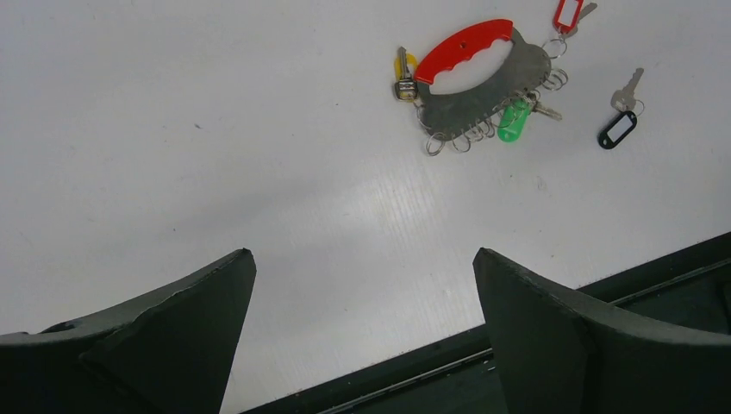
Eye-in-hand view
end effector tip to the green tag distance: 29.8 cm
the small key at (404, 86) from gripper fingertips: 26.2 cm
